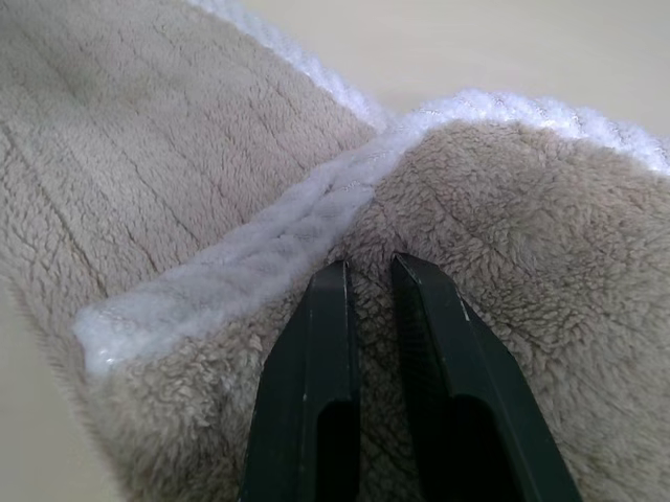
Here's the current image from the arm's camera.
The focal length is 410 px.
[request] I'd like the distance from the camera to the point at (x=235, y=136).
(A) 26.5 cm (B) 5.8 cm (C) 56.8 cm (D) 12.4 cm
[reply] D
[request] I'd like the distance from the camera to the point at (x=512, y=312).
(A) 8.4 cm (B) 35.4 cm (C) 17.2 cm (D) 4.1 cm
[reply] A
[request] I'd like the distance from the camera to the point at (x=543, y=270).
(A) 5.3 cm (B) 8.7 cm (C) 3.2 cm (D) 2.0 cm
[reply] B
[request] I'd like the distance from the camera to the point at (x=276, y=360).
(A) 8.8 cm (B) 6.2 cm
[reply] B
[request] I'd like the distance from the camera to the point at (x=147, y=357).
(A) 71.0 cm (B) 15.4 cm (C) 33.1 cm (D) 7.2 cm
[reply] D
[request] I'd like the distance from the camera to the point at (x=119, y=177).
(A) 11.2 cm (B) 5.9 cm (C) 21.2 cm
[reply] A
